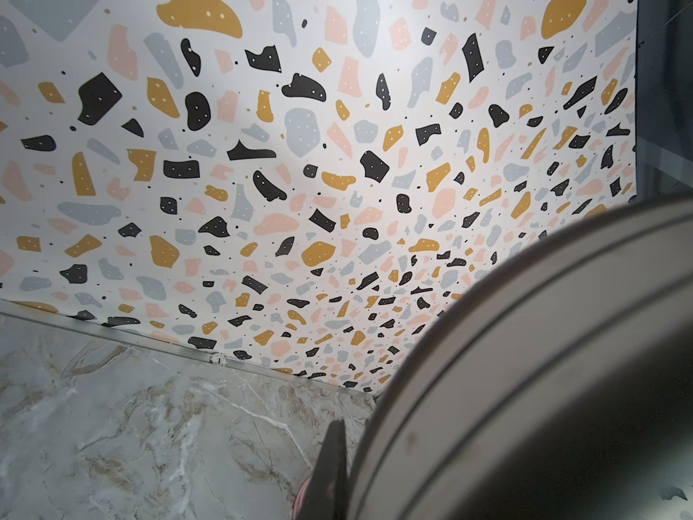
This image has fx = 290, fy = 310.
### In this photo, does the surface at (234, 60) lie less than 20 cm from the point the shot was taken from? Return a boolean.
False

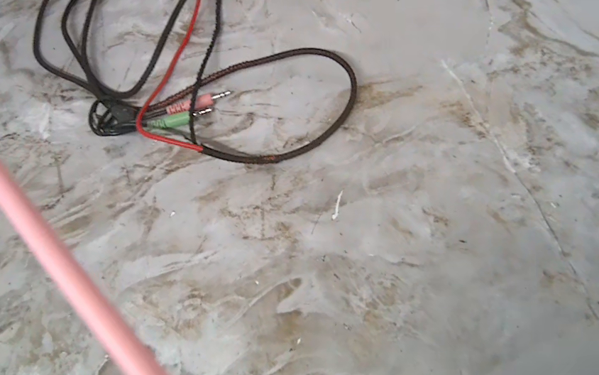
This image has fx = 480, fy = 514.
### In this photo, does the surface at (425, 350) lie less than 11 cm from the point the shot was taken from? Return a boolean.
False

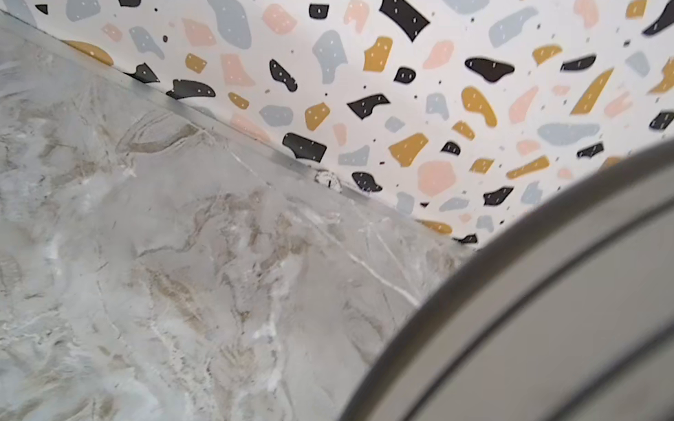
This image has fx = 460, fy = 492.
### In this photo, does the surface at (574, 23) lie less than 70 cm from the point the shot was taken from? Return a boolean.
True

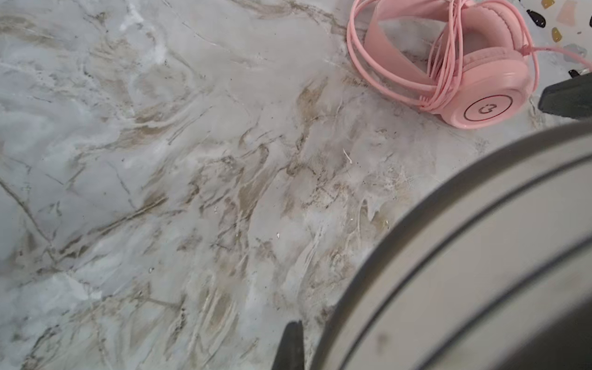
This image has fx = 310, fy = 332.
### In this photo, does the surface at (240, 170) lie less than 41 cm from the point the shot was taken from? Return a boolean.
True

